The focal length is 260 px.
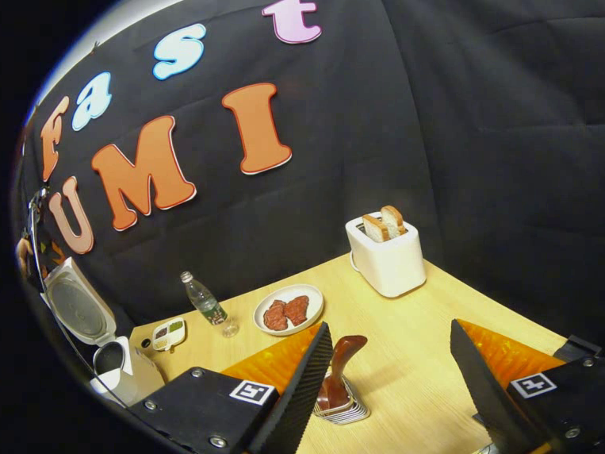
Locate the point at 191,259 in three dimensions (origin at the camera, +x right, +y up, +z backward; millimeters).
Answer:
(-388, -126, -804)

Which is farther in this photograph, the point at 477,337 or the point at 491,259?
the point at 491,259

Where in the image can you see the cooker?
(113, 366)

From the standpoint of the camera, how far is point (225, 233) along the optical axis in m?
0.80

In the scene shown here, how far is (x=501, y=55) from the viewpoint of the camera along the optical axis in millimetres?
343

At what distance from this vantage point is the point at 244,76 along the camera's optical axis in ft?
2.12

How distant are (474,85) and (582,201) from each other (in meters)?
0.46

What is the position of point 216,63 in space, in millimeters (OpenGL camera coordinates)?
(-329, 555, -616)

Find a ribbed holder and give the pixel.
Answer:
[344,410]

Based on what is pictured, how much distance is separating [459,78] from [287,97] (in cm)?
52.2

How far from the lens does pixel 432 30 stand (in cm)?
48.5

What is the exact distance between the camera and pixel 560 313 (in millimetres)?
422

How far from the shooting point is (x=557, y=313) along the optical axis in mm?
434

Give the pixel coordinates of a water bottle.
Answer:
(204,302)

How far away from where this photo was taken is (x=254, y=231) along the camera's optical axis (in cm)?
80.9

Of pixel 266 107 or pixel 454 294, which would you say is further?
pixel 266 107

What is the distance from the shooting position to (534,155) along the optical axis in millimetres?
398

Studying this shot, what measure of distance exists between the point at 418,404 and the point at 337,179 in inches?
28.27

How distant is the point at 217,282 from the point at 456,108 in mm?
1001

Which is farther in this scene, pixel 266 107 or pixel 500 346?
pixel 266 107

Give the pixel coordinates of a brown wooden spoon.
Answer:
(341, 363)
